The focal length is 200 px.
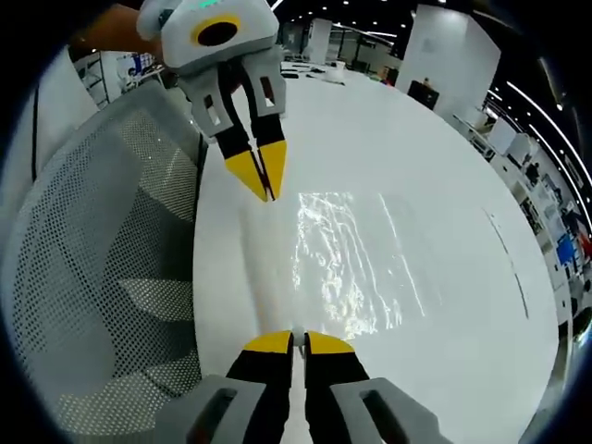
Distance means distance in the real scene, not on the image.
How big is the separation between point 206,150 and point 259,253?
212 millimetres

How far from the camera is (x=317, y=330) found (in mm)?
152

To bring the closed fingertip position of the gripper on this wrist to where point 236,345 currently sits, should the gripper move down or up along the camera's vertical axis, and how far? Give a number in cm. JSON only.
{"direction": "down", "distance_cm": 3.4}

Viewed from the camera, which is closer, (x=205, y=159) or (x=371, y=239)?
(x=371, y=239)

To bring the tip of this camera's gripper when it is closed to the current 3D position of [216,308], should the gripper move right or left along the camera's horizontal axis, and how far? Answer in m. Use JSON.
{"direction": "left", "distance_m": 0.080}

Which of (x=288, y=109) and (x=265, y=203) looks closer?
(x=265, y=203)

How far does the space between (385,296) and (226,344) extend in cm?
15.4

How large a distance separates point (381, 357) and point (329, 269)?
10.1 centimetres

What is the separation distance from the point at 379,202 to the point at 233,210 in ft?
0.614

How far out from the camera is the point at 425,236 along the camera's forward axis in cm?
22.5

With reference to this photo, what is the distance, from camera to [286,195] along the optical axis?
23.0 cm

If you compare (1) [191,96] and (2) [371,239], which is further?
(2) [371,239]

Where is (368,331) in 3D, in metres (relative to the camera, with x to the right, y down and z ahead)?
(0.066, 0.087, 0.155)

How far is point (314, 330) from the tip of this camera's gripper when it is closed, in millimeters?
35

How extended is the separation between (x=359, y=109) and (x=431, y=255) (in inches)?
18.38

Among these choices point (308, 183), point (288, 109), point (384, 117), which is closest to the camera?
point (308, 183)

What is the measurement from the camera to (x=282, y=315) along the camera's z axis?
157mm

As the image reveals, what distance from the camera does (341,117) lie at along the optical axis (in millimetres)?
396

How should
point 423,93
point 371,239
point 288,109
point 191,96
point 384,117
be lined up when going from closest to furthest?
point 191,96
point 371,239
point 288,109
point 384,117
point 423,93

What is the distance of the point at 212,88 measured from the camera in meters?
0.104

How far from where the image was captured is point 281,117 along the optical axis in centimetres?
13.0

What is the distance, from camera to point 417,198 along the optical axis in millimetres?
266

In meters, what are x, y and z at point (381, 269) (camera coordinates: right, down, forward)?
(0.090, 0.035, 0.191)

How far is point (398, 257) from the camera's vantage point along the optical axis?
0.201 metres

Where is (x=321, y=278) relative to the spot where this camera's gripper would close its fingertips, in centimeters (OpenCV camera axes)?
(1.2, -1.6, 5.2)

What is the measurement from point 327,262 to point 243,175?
11.2 cm

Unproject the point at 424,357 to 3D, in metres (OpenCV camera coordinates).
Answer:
(0.131, 0.124, 0.140)
